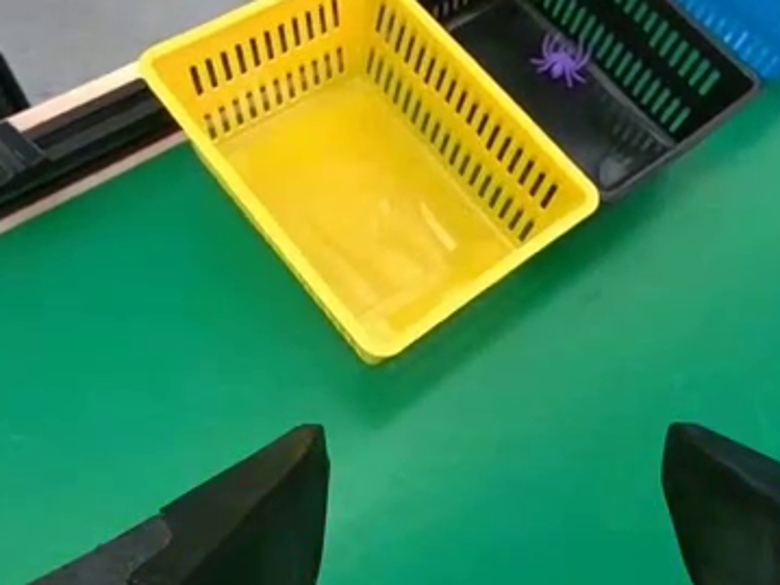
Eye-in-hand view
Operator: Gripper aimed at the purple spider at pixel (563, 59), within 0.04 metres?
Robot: No
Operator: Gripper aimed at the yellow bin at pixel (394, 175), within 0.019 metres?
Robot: No
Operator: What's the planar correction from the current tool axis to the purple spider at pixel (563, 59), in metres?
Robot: Go 0.057 metres right and 0.067 metres up.
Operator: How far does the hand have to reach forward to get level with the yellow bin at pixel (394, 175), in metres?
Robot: 0.228 metres.
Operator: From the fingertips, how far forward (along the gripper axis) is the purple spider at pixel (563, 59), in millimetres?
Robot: Around 294 millimetres forward.
